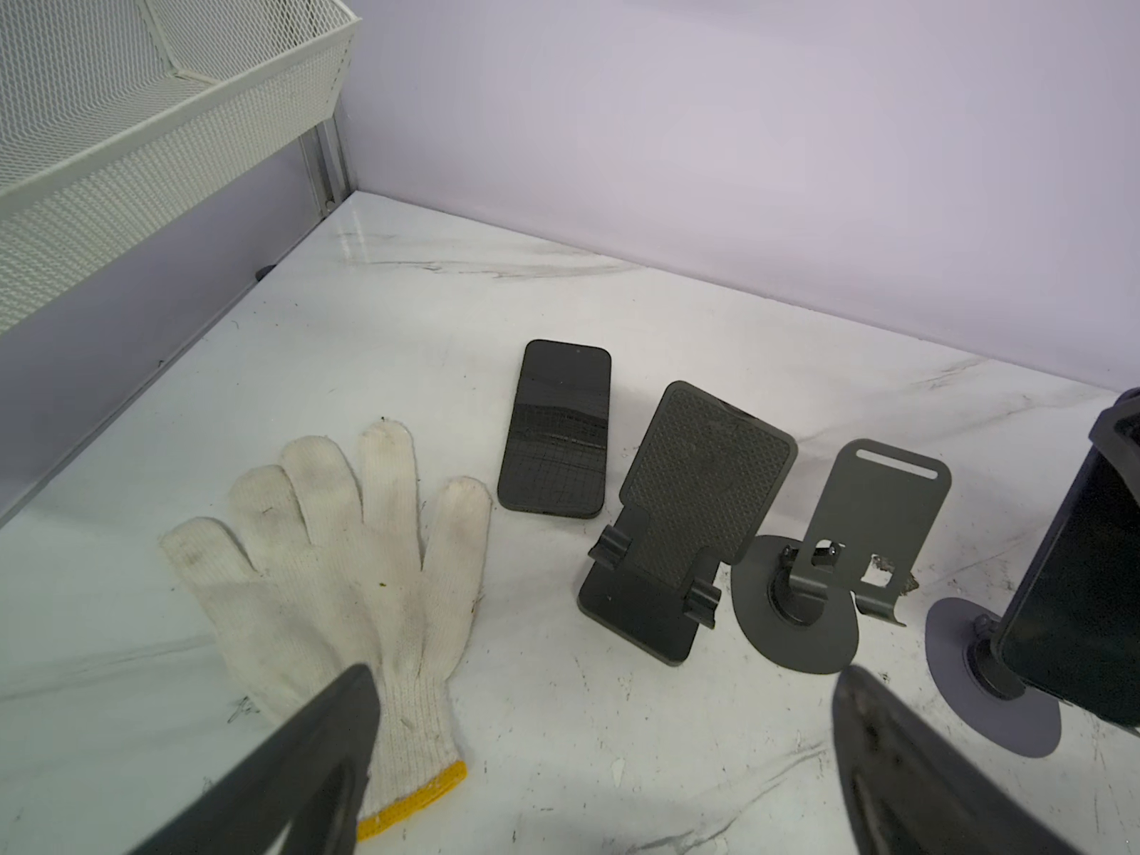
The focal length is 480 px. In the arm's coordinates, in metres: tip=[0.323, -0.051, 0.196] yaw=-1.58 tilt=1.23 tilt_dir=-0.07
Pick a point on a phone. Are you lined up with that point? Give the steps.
Phone: at (558, 422)
Where the gripper would land if lowered straight down: (546, 813)
Gap right in the image ≈ -0.013 m, after correcting for the viewing angle (in raw pixels, the point is right of the landing spot)
Gap up in the image ≈ 0.220 m
Image right, in the arm's axes = (cos(yaw), sin(yaw)) = (cos(-1.58), sin(-1.58)) = (-0.009, -1.000)
Image up, in the arm's axes = (-sin(yaw), cos(yaw)) = (1.000, -0.009)
Move = gap right × image right + gap up × image up = -0.013 × (-0.009, -1.000) + 0.220 × (1.000, -0.009) = (0.220, 0.011) m
Target = tip + move = (0.323, -0.051) + (0.220, 0.011) = (0.543, -0.040) m
Length of the move = √(0.220² + 0.011²) = 0.220 m
Lined up (within 0.02 m)? 0.220 ≥ 0.02, so no
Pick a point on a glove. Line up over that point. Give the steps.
Glove: at (325, 598)
Where the gripper would land if lowered straight down: (546, 813)
Gap right in the image ≈ -0.128 m
Gap up in the image ≈ 0.083 m
Image right, in the arm's axes = (cos(yaw), sin(yaw)) = (cos(-1.58), sin(-1.58)) = (-0.009, -1.000)
Image up, in the arm's axes = (-sin(yaw), cos(yaw)) = (1.000, -0.009)
Move = gap right × image right + gap up × image up = -0.128 × (-0.009, -1.000) + 0.083 × (1.000, -0.009) = (0.084, 0.127) m
Target = tip + move = (0.323, -0.051) + (0.084, 0.127) = (0.407, 0.076) m
Length of the move = √(0.084² + 0.127²) = 0.152 m
Lined up to begin with (within 0.02 m)? 0.152 ≥ 0.02, so no
